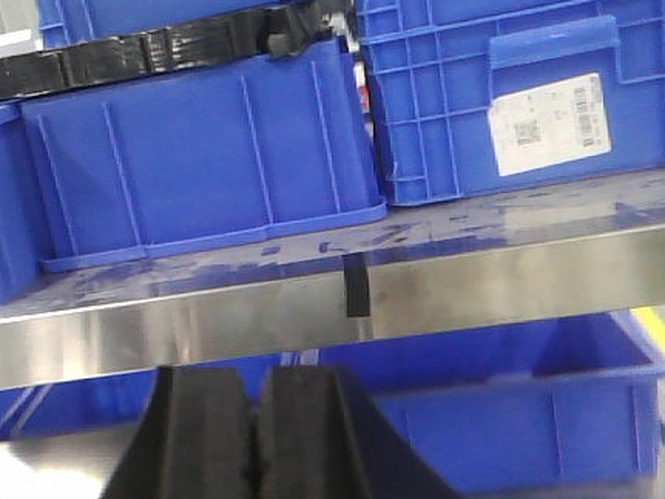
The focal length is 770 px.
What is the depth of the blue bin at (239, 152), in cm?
72.3
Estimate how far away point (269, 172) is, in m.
0.694
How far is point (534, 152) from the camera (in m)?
0.692
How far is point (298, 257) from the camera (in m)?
0.644
